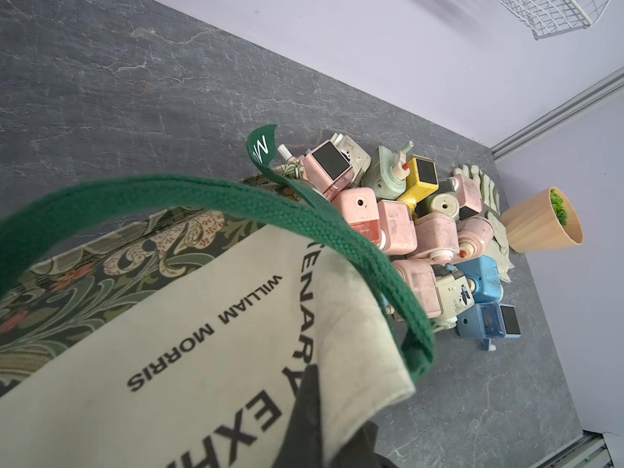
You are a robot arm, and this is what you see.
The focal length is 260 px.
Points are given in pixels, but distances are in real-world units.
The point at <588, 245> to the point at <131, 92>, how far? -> 0.962 m
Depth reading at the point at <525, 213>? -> 0.618 m
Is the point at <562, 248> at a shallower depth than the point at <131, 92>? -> No
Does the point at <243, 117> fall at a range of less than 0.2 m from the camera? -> No
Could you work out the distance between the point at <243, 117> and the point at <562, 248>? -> 0.744 m
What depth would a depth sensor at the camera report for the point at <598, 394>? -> 0.563 m
